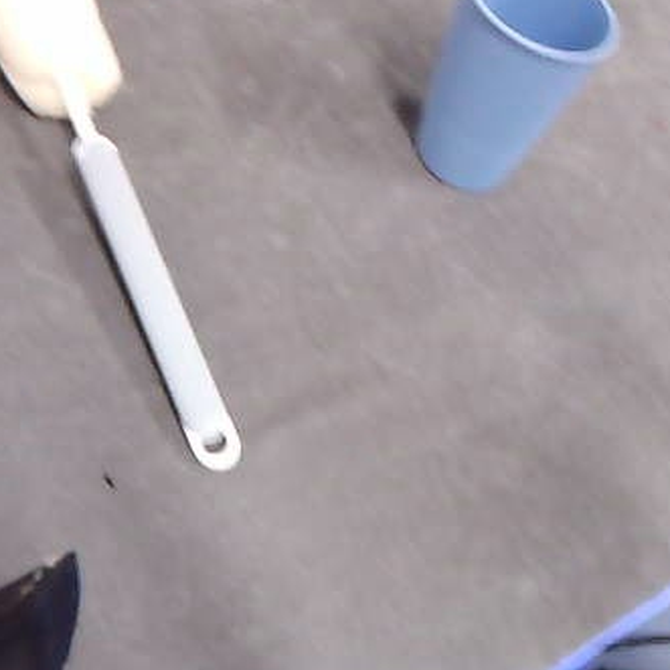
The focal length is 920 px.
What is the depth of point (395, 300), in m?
0.47
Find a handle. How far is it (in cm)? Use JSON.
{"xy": [203, 415], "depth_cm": 38.2}
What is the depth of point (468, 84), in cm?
46.8
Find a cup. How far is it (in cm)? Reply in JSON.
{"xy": [549, 7], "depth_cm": 48.9}
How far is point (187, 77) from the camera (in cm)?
50.2
